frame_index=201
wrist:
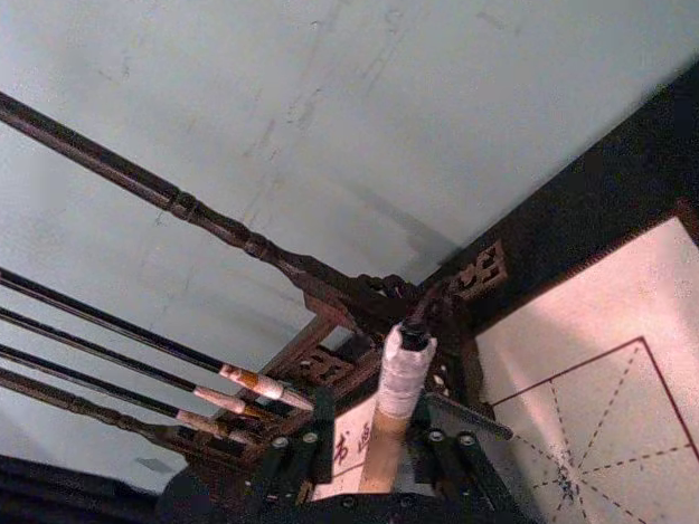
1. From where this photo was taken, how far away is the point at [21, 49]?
28.1 cm
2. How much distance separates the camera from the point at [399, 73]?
27.5 cm
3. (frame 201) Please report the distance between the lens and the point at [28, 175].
35.4 cm
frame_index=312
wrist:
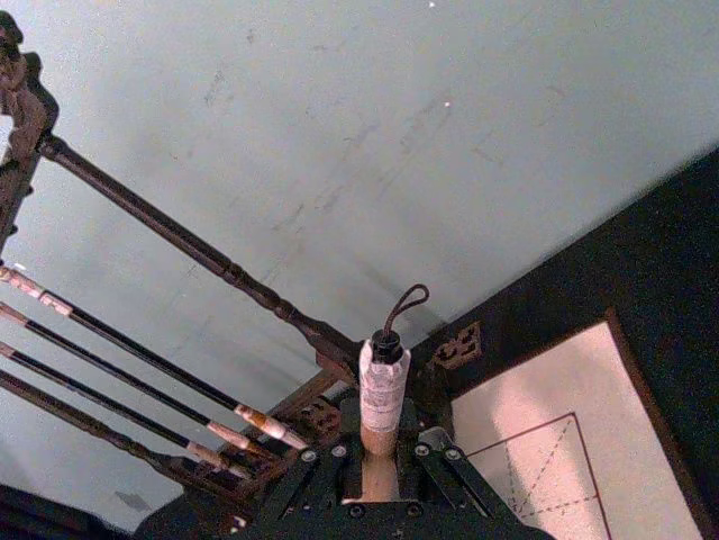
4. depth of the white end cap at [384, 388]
13.8 cm
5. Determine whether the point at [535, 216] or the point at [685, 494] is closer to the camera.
the point at [685, 494]
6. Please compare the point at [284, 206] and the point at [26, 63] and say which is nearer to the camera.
the point at [26, 63]
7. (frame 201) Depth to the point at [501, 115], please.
28.9 cm
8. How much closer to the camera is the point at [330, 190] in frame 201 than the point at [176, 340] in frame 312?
16.7 cm
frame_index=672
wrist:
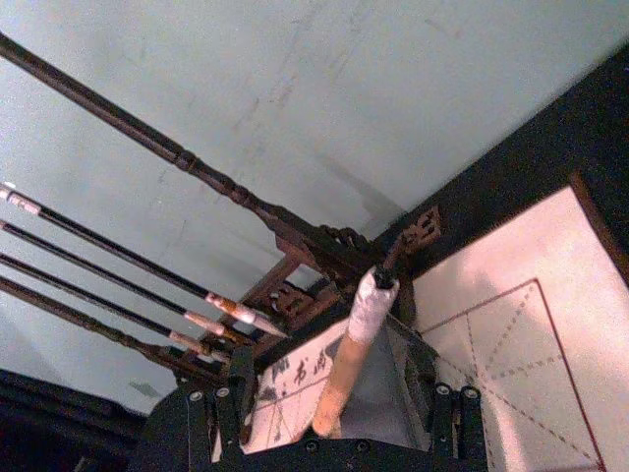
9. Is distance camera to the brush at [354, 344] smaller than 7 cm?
no
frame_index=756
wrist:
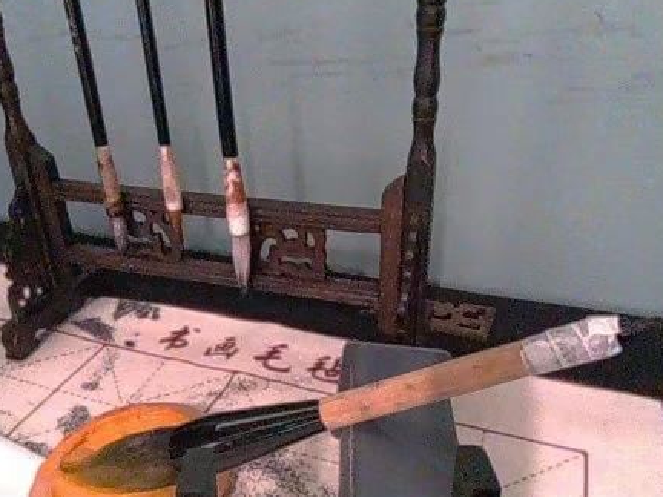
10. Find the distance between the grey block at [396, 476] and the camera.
22.1 cm
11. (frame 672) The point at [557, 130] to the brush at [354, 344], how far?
22.8 cm
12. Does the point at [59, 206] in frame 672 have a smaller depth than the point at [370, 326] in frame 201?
no
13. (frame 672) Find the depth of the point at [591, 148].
24.4 cm
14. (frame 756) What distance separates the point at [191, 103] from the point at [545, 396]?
32.7 cm
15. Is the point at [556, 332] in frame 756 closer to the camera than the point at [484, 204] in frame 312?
yes
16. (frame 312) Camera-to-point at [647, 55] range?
27.6 cm
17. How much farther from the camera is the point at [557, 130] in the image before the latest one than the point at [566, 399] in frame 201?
5.6 cm
